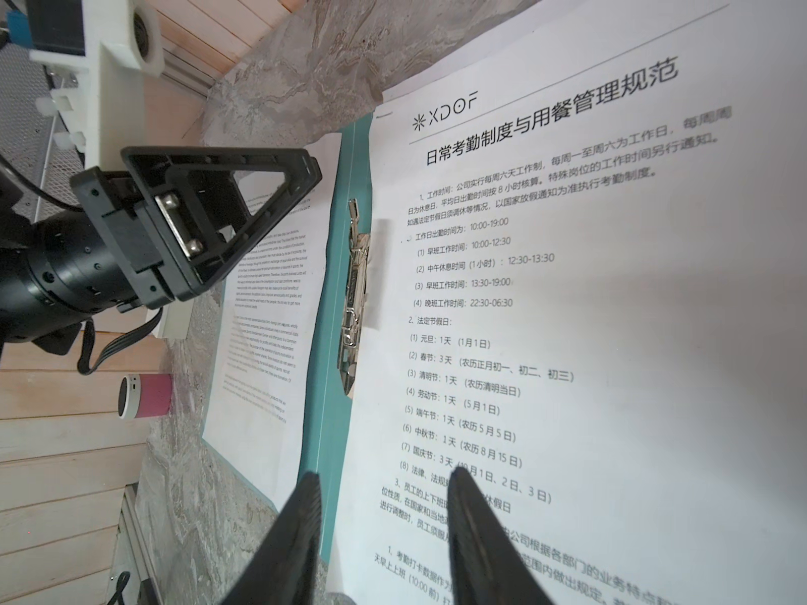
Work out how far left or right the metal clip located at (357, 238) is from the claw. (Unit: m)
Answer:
Centering the tool tip on the metal clip located at (357, 238) calls for a sideways translation of 0.011 metres to the left.
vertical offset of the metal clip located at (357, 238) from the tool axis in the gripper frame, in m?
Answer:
Relative to where the jaws point in the wrist view, the metal clip located at (357, 238) is 0.013 metres up.
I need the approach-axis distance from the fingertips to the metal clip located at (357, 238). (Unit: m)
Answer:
Moving straight along its axis, the tool tip reaches the level of the metal clip located at (357, 238) after 0.174 metres.
